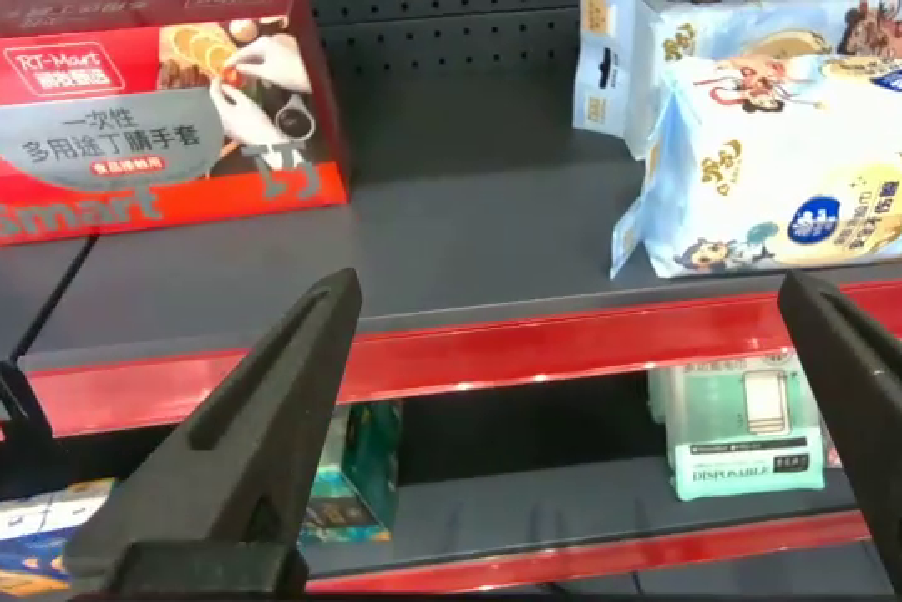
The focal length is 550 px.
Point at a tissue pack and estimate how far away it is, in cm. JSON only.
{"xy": [836, 159], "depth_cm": 24.9}
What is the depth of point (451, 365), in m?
0.307
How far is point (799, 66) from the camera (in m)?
0.267
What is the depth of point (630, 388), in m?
0.721
